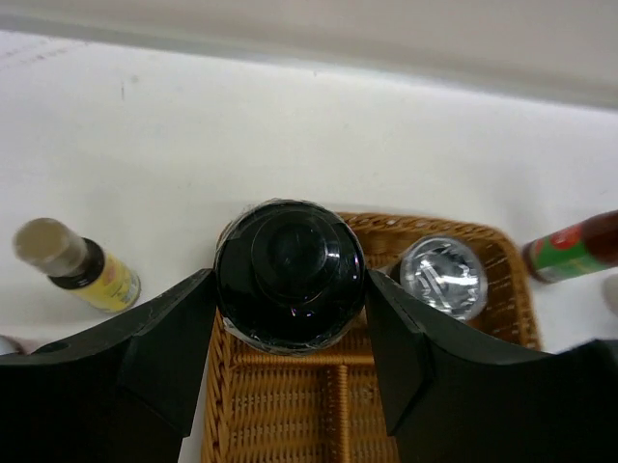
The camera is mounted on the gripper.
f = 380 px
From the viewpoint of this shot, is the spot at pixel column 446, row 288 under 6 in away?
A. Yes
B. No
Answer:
B
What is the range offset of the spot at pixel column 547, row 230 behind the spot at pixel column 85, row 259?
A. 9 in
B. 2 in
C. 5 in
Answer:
A
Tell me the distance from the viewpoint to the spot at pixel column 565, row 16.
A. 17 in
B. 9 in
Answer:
A
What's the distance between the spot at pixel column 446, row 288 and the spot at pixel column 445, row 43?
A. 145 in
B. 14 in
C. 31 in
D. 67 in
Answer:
B
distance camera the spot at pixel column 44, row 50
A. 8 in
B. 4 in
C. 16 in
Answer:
C
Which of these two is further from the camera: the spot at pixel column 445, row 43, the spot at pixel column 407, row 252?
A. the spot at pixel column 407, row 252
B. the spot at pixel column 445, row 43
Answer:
B
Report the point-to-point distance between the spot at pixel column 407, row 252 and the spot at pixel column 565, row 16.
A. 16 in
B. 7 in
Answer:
A
